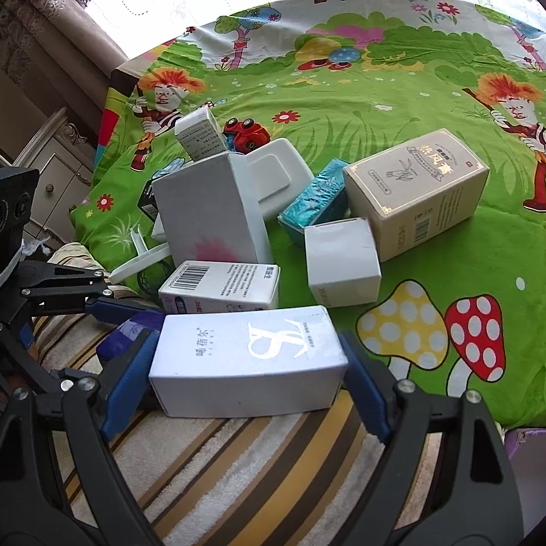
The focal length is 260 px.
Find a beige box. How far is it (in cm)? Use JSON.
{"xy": [413, 190], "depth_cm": 12.3}
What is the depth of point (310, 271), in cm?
13.9
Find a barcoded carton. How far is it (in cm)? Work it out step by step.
Location: (200, 287)
Edge pixels: (160, 287), (278, 284)
Span in pixels = √((278 - 160)² + (287 - 284)²) = 118 px
True span ≈ 7.1 cm
Distance = focal length × true span / span in pixels = 260 × 7.1 / 118 = 15.6 cm
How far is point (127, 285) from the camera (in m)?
0.255
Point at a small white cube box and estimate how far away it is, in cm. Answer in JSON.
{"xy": [343, 264], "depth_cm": 13.3}
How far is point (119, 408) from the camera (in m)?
0.069
